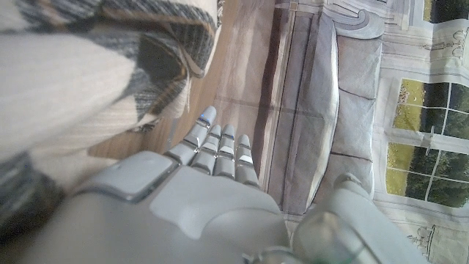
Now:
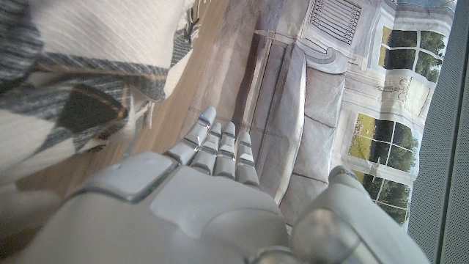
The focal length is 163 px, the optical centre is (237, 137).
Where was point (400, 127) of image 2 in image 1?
[458, 88]
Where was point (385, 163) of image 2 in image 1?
[441, 132]
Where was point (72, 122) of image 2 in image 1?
[149, 65]
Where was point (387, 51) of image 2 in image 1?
[433, 3]
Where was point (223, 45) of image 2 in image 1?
[243, 26]
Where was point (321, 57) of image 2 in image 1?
[352, 22]
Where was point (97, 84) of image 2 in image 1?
[159, 38]
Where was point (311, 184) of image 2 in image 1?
[352, 163]
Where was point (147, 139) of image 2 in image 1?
[184, 126]
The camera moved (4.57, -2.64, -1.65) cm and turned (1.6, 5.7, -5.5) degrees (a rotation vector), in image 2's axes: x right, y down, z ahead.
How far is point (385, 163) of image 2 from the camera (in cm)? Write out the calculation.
Match in image 1: (441, 132)
Lens distortion: small
With the camera's turn undone = (441, 132) rotated by (-1.6, -5.7, 5.5) degrees = (403, 154)
Shift in x = 403 - 385 = 18 px
Pixels from centre = 403 - 237 = 166 px
Depth = (focal length × move right - pixels from centre × move ahead) / shift = (163 × 4.57 - 166 × (-1.65)) / 18 = (744.91 - (-273.9)) / 18 = 1018.81 / 18 = 56.6 cm
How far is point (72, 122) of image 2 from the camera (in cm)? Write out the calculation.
Match in image 1: (149, 65)
Lens distortion: small, but non-square pixels can throw off triangulation
Depth by eye ≈ 9.2 cm
